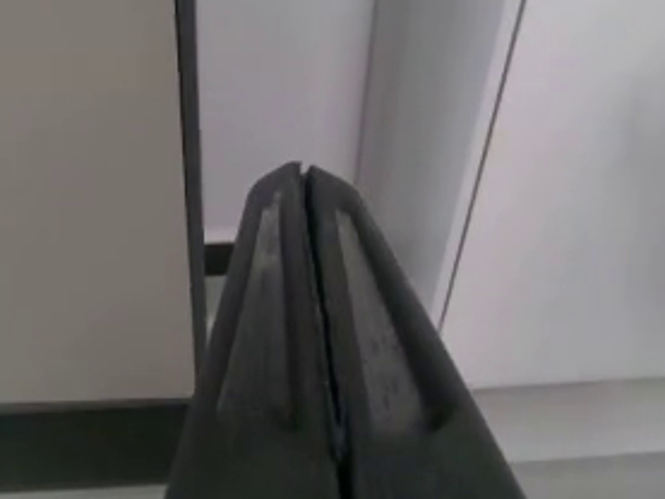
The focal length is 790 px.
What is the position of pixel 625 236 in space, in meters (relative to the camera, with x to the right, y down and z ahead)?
(0.203, -0.010, 0.576)

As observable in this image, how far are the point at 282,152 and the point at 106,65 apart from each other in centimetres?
39.0

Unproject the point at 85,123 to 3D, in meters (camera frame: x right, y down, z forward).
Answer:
(-0.148, -0.075, 0.450)

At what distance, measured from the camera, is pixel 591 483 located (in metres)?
0.769

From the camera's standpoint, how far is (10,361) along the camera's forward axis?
0.571m

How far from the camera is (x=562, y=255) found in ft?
1.904

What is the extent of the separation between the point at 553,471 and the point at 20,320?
20.16 inches

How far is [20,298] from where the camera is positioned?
0.532 meters

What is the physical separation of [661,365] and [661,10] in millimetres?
343

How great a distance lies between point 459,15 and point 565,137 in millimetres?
102

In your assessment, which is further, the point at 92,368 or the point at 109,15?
the point at 92,368

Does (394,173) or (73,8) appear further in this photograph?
(394,173)

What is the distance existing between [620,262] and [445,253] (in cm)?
13.5

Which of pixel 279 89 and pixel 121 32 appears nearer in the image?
pixel 121 32

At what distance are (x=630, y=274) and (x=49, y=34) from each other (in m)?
0.442

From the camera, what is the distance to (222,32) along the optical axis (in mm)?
705

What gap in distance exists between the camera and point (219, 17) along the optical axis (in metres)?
0.698

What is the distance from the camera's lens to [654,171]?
1.767 ft

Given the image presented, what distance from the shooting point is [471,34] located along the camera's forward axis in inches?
19.23

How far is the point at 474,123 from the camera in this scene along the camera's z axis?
491 mm

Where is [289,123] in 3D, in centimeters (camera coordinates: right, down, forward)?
(-4.6, -12.8, 78.7)
